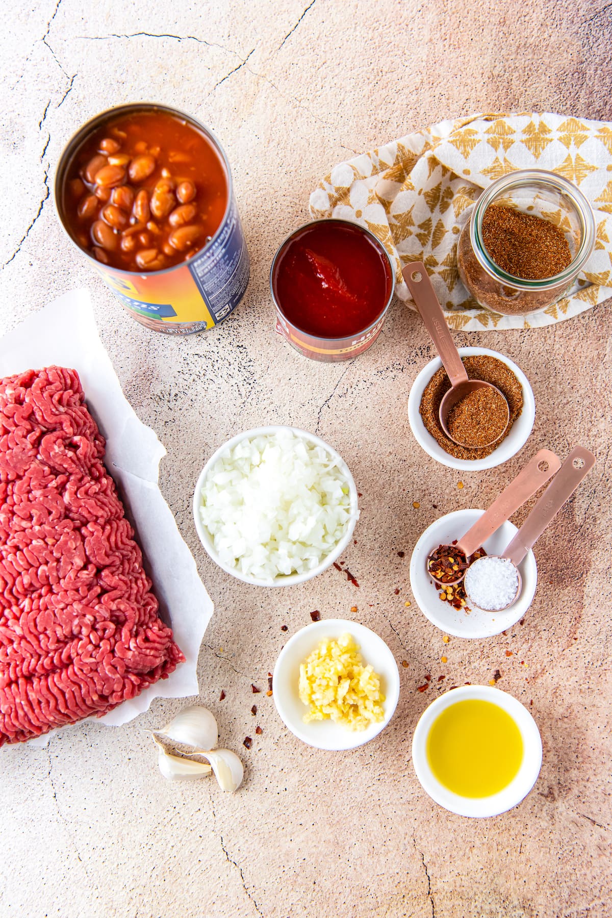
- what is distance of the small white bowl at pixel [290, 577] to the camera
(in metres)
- Approx. 0.350 m
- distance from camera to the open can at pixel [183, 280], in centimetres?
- Approx. 30.0 cm
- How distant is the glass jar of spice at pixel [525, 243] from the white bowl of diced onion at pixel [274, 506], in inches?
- Approx. 7.1 in
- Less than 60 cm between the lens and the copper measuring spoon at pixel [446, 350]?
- Yes
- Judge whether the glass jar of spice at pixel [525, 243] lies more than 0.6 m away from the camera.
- No
